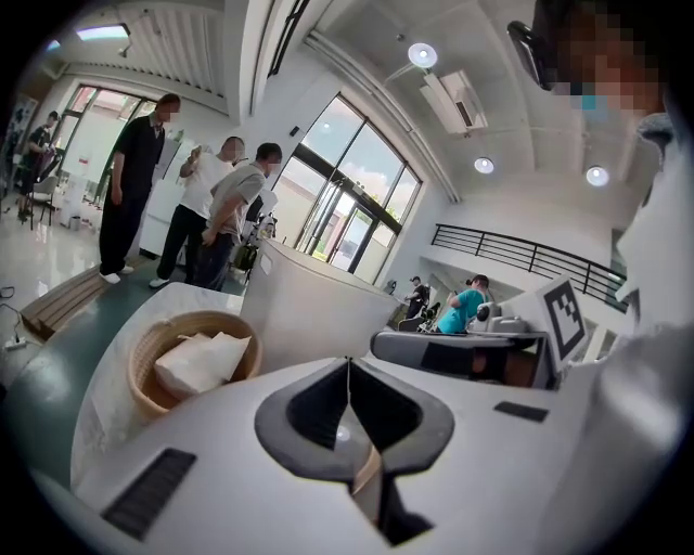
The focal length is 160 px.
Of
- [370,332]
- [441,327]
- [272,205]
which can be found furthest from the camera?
[272,205]

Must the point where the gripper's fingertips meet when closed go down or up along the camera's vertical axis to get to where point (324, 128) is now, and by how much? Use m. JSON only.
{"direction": "up", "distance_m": 3.288}

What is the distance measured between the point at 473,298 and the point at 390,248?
338.9 cm

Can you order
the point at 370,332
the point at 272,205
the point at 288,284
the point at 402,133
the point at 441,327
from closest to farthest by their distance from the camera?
the point at 288,284
the point at 370,332
the point at 441,327
the point at 272,205
the point at 402,133

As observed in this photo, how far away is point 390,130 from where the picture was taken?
10.680 feet

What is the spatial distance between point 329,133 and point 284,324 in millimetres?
4192

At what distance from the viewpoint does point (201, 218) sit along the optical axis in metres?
1.178

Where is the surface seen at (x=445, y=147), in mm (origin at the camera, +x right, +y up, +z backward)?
(3223, 4132, -3961)

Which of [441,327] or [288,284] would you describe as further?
[441,327]

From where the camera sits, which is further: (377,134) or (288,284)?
(377,134)

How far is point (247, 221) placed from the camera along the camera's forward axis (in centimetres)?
236.1

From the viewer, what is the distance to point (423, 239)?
5045mm

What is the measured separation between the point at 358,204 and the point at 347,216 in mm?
417

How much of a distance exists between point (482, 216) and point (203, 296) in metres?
6.166

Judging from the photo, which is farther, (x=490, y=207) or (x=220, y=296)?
(x=490, y=207)

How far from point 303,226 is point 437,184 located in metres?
4.640

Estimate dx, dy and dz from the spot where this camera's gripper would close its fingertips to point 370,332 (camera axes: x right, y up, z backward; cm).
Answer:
(6.0, -9.8, -31.2)

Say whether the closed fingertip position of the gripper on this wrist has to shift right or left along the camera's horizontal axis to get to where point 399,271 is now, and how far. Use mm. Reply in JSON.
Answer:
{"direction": "right", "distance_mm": 1690}

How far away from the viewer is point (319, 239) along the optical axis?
3007 mm

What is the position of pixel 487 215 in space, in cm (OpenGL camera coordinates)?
(431.2, 184.6, -385.0)

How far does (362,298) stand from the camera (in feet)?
1.123

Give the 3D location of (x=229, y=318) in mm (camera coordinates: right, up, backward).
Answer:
(-207, -76, -253)

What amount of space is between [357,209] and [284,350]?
4053 millimetres

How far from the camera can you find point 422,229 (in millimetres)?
4900

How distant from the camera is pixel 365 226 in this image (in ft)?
13.684

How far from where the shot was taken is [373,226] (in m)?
4.249

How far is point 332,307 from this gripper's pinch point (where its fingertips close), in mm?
194
